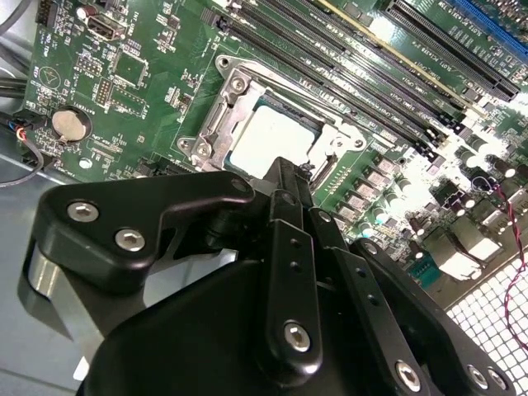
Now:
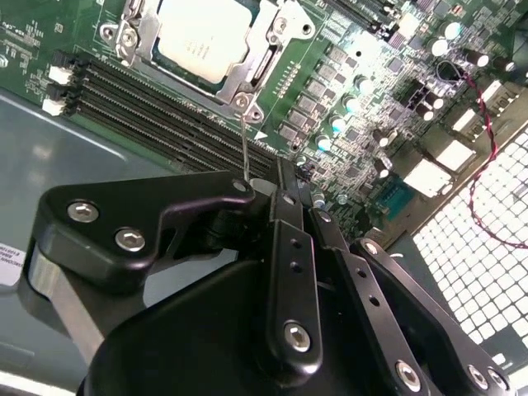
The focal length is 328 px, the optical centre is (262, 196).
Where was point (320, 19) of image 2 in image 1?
[371, 135]
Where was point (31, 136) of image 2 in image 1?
hidden
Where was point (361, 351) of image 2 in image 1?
on the gripper
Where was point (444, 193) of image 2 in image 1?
[473, 278]
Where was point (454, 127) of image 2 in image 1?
[483, 223]
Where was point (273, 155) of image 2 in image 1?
hidden
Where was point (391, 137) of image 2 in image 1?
[426, 225]
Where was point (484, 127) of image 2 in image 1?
[510, 223]
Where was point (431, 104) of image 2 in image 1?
[464, 203]
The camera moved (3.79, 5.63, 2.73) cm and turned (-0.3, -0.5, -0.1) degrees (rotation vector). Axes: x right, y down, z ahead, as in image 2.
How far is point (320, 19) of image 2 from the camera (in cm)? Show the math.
Match in image 1: (371, 135)
Lens distortion: small
Without the rotation = (371, 135) rotated by (0.3, 0.5, 0.1) degrees = (374, 133)
Parallax in y = 133 − 19 = 114 px
Pixels from centre = 133 − 196 = -63 px
Depth = (focal length × move down − pixels from centre × move ahead) / parallax = (328 × 5.63 − (-63) × 2.73) / 114 = (1846.64 − (-171.99)) / 114 = 2018.63 / 114 = 17.7 cm
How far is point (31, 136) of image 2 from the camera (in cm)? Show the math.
Match in image 1: hidden, so can't triangulate
Depth ≈ 18.4 cm
